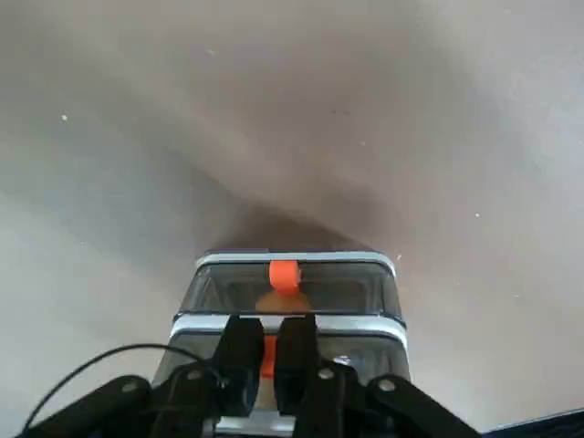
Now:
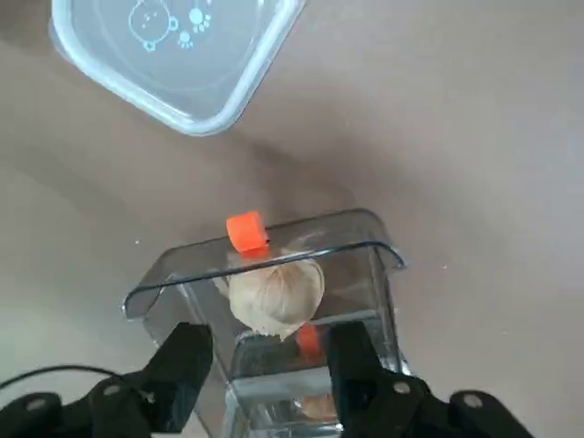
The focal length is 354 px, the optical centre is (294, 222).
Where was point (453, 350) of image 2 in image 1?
[452, 310]
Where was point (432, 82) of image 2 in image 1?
out of view
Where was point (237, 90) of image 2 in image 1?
out of view
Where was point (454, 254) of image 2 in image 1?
[495, 199]
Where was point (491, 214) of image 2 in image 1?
[564, 153]
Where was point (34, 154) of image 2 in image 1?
out of view
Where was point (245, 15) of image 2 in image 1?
out of view
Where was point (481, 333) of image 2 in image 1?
[491, 296]
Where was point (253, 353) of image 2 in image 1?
[214, 284]
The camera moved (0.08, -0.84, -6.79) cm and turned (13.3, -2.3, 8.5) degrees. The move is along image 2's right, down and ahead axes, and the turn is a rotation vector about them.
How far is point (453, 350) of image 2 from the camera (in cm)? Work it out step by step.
In image 1: (452, 310)
Lens distortion: small
With the camera's turn undone = (452, 310) rotated by (-13.3, 2.3, -8.5) degrees = (503, 378)
Parallax in x = 503 - 453 = 50 px
Pixels from centre = 503 - 294 = 209 px
Depth = (focal length * move right - pixels from centre * move ahead) / parallax = (354 * 0.08 - 209 * (-6.79)) / 50 = (28.32 - (-1419.11)) / 50 = 1447.43 / 50 = 28.9 cm
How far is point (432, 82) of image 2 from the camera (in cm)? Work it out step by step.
In image 1: out of view, so can't triangulate
Depth by eye: about 20.2 cm
